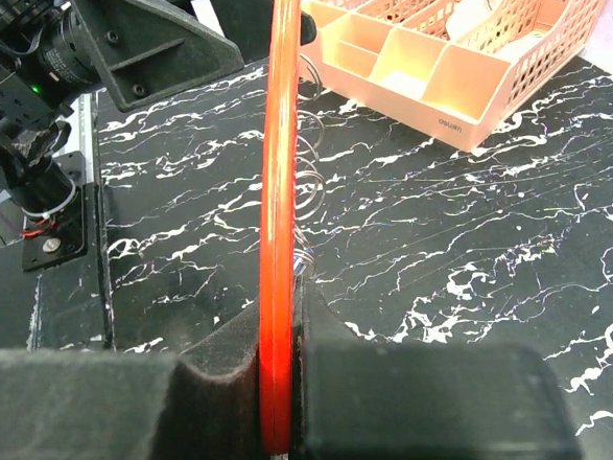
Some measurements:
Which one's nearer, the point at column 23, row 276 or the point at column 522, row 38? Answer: point at column 23, row 276
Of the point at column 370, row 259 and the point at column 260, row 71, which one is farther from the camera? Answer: point at column 260, row 71
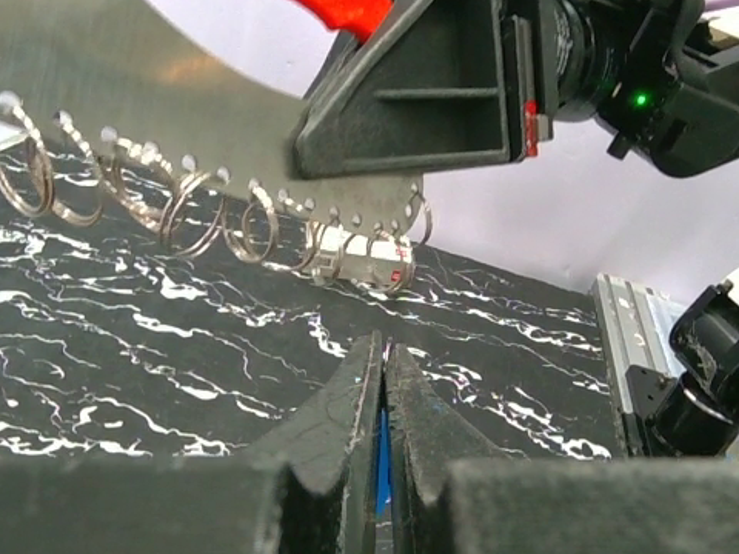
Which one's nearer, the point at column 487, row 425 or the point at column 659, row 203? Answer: point at column 487, row 425
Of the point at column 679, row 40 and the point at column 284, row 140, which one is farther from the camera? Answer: point at column 679, row 40
